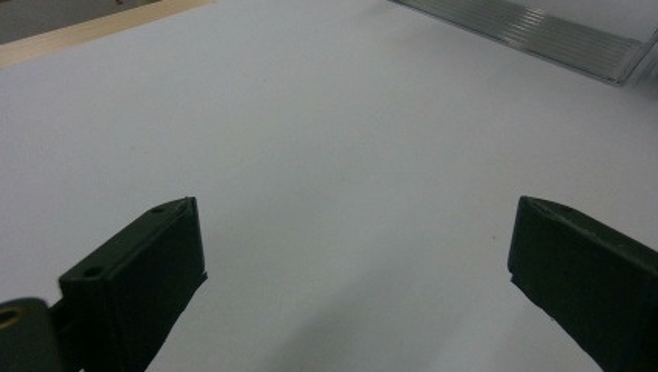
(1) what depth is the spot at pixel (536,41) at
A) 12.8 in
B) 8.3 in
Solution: A
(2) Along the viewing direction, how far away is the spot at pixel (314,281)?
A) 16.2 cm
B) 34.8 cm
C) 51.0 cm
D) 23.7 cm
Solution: A
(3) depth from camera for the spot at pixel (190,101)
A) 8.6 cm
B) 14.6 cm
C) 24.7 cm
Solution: C
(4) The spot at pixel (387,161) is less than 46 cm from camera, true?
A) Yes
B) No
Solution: A
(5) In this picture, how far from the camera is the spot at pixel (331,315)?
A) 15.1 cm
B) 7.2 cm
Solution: A
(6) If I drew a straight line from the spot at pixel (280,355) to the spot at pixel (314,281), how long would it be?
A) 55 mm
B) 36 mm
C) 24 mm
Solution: B
